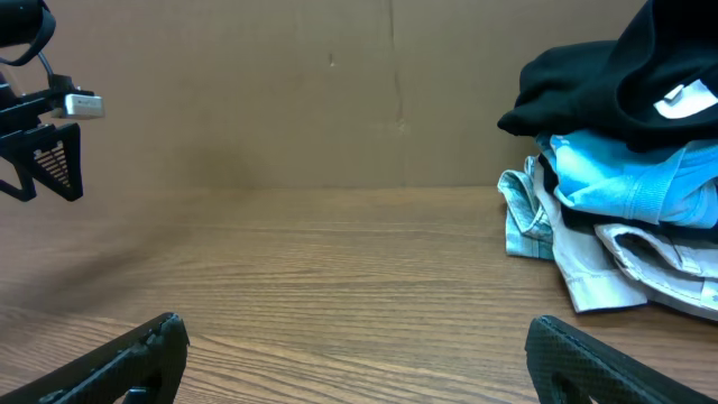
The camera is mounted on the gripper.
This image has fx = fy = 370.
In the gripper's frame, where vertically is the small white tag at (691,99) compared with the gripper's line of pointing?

Go 1.1 inches up.

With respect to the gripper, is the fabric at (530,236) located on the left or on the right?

Right!

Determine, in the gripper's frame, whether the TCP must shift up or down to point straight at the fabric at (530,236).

It's down in the gripper's frame.

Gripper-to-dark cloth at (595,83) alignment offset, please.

7.7 inches to the right and 1.4 inches up.

